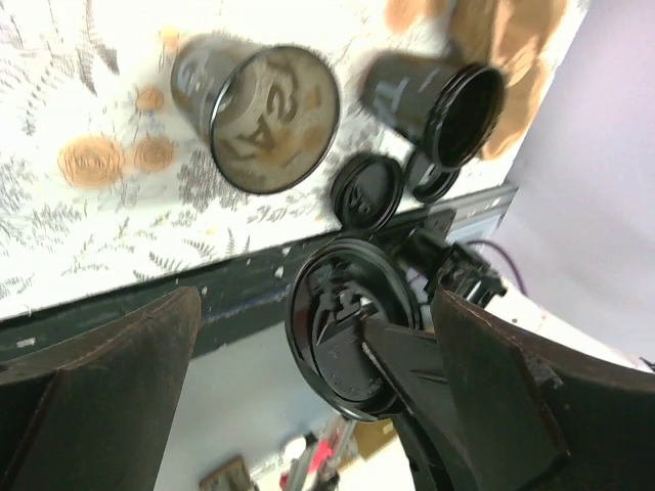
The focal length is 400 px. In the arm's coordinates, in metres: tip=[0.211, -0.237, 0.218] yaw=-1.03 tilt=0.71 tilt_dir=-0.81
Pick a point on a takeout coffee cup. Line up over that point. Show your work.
Takeout coffee cup: pixel (268, 118)
Going straight down, the gripper lands at: (124, 119)
Offset right in the image: about 0.085 m
Offset up in the image: about -0.009 m
Image right, in the arm's axes = (cos(yaw), sin(yaw)) = (cos(-1.03), sin(-1.03)) = (0.515, -0.857)
Image up, in the arm's axes = (-sin(yaw), cos(yaw)) = (0.857, 0.515)
Move = offset right * image right + offset up * image up = 0.085 * (0.515, -0.857) + (-0.009) * (0.857, 0.515) = (0.036, -0.077) m
Target = tip + move = (0.211, -0.237) + (0.036, -0.077) = (0.247, -0.314) m
Length of the move = sqrt(0.036^2 + (-0.077)^2) = 0.085 m
Lined up before moving (within 0.02 m)? 0.085 >= 0.02, so no
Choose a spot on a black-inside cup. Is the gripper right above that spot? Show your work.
Black-inside cup: pixel (450, 102)
Going straight down, the gripper lands at: (124, 119)
Offset right in the image: about 0.199 m
Offset up in the image: about -0.005 m (measured in the arm's xy plane; from this camera angle, the point appears above the landing spot)
Image right, in the arm's axes = (cos(yaw), sin(yaw)) = (cos(-1.03), sin(-1.03)) = (0.515, -0.857)
Image up, in the arm's axes = (-sin(yaw), cos(yaw)) = (0.857, 0.515)
Move = offset right * image right + offset up * image up = 0.199 * (0.515, -0.857) + (-0.005) * (0.857, 0.515) = (0.098, -0.173) m
Target = tip + move = (0.211, -0.237) + (0.098, -0.173) = (0.309, -0.410) m
Length of the move = sqrt(0.098^2 + (-0.173)^2) = 0.199 m
Lined up (within 0.02 m)? 0.199 >= 0.02, so no
